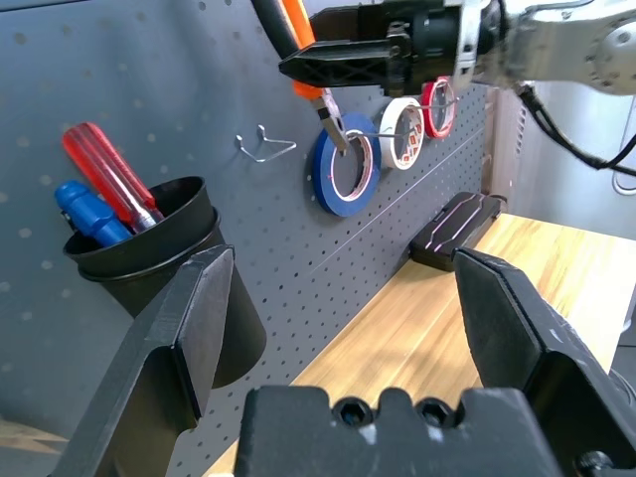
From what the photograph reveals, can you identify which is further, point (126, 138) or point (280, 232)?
point (280, 232)

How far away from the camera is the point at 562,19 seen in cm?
23.0

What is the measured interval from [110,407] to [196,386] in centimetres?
2.6

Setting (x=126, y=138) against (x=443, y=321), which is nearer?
(x=126, y=138)

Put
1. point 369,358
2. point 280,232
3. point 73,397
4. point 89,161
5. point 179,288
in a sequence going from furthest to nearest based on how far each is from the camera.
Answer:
point 369,358 > point 280,232 > point 73,397 > point 89,161 > point 179,288

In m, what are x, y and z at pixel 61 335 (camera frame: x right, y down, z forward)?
(-0.176, 0.067, 0.270)

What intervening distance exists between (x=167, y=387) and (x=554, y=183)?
3.577 ft

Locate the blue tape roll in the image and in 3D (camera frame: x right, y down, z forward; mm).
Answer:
(344, 168), at (34, -82, 458)

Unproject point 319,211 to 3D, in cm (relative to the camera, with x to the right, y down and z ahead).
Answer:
(0.5, -3.1, 44.5)

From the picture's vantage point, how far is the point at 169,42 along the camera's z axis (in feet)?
0.909

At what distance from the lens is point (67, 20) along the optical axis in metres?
0.231

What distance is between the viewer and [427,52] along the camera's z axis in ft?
0.809

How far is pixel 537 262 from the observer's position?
587 mm

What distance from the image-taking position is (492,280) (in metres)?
0.099

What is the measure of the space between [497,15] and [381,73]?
3.18 inches

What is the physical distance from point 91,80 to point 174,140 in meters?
0.066

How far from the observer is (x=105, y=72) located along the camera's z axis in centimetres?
25.2

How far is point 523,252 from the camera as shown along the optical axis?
61.3cm
